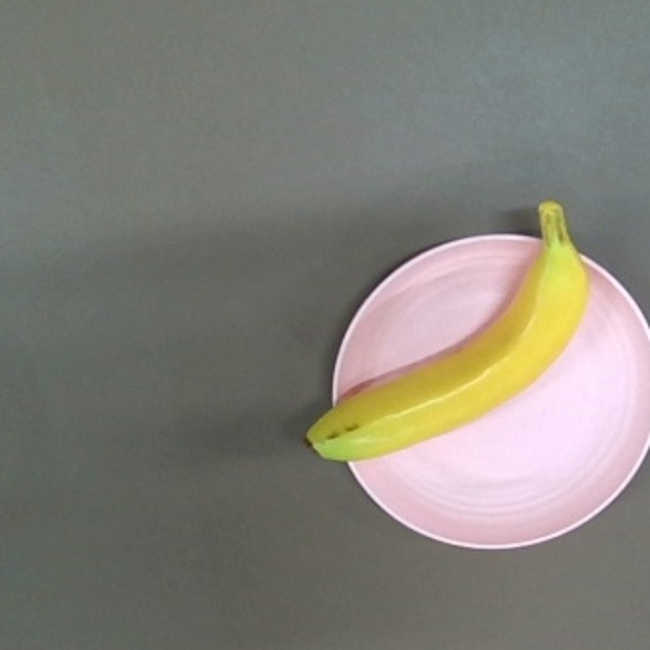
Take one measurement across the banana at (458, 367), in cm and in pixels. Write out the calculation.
Real span ≈ 16.5 cm
Opposite edges: (365, 459), (577, 253)
Apparent span = sqrt((577 - 365)^2 + (459 - 253)^2) = 296 px
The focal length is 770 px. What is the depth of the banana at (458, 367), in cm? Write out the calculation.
Depth = focal length * real span / apparent span = 770 * 16.5 / 296 = 42.9 cm
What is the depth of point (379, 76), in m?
0.432
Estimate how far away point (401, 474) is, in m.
0.490
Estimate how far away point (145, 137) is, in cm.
44.6
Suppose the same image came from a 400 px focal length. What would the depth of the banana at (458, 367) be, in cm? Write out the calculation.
Depth = focal length * real span / apparent span = 400 * 16.5 / 296 = 22.3 cm
